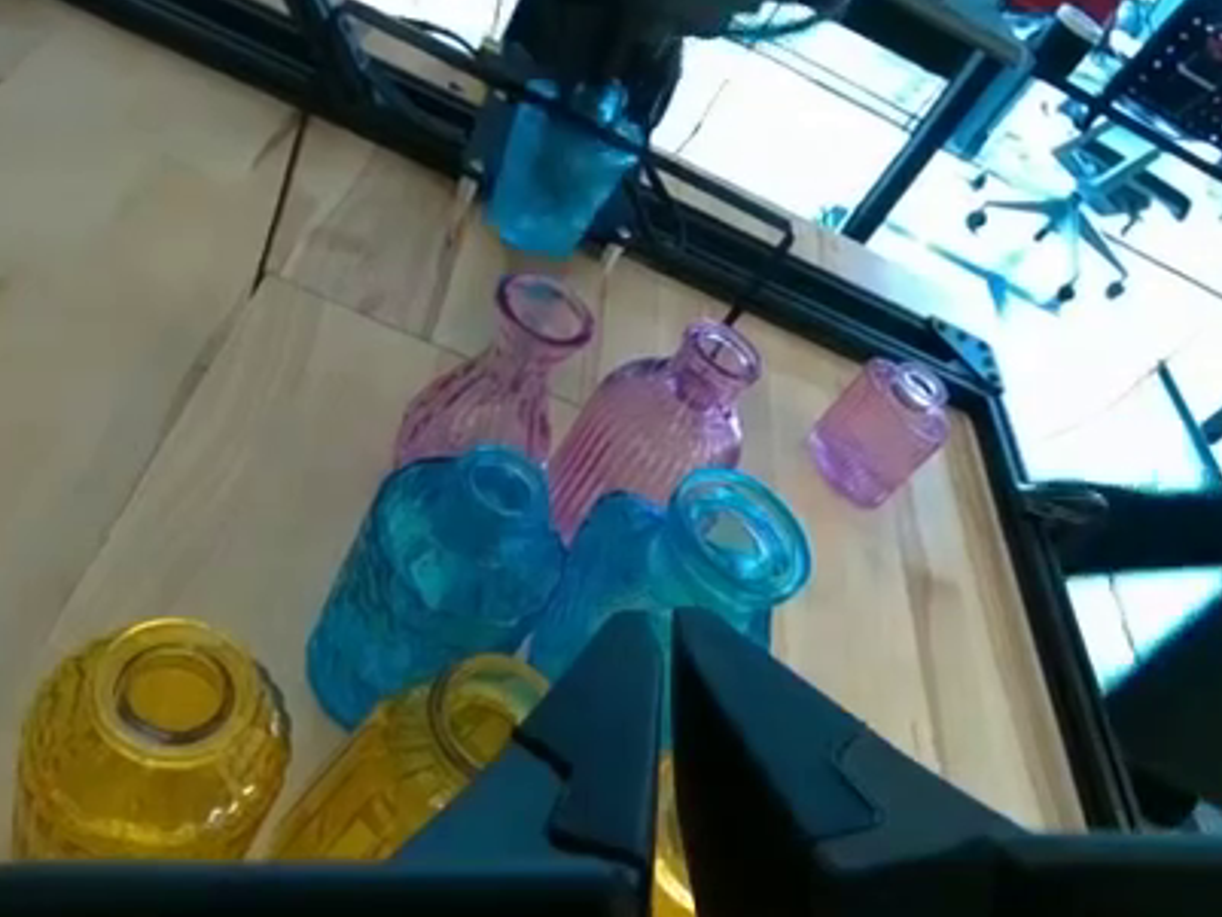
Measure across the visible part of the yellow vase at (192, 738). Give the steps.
Physical span ≈ 5.8 cm
Opposite edges: (22, 738), (287, 738)
Span in pixels = 287 - 22 = 265 px
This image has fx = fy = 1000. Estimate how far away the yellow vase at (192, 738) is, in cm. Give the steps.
Depth = focal length × physical span / span in pixels = 1000 × 5.8 / 265 = 21.9 cm
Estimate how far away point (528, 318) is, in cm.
34.3
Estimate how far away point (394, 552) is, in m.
0.288
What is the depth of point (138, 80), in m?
0.592
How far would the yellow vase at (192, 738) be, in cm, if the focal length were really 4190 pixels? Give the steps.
Depth = focal length × physical span / span in pixels = 4190 × 5.8 / 265 = 91.7 cm
